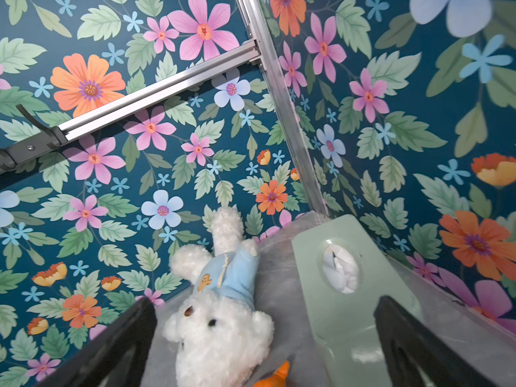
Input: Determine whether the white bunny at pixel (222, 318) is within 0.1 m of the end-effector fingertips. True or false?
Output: false
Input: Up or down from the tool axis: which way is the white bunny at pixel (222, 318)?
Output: down
